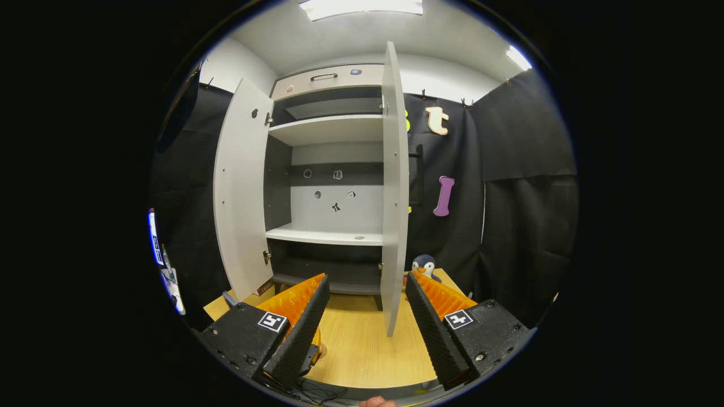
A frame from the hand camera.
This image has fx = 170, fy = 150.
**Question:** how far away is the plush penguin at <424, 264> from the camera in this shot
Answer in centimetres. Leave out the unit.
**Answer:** 60.9

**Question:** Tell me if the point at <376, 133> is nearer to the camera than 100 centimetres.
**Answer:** yes

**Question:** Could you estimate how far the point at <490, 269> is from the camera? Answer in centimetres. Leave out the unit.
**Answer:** 86.2

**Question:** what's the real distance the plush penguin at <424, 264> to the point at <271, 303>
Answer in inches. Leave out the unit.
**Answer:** 24.3

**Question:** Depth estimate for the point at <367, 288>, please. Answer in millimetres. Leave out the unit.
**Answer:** 601

